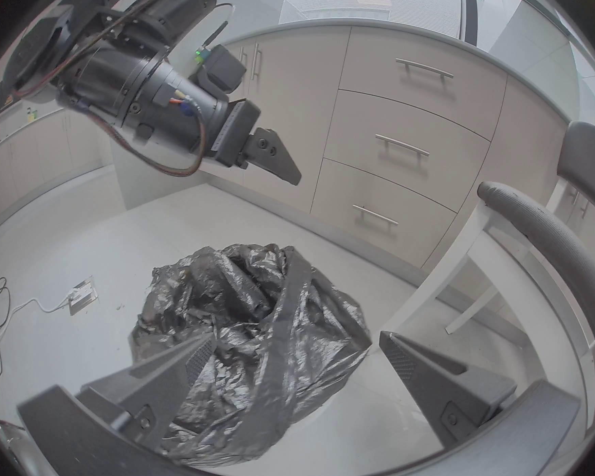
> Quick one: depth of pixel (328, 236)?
30 in
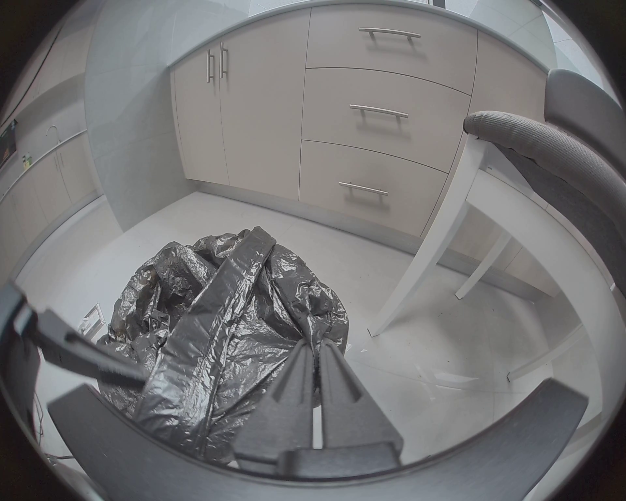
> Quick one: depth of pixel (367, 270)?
21 in
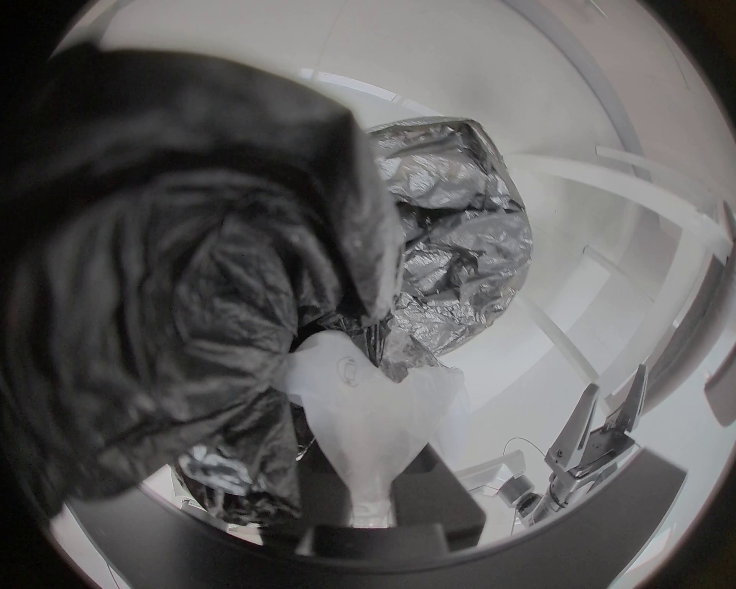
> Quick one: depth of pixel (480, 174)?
5 in
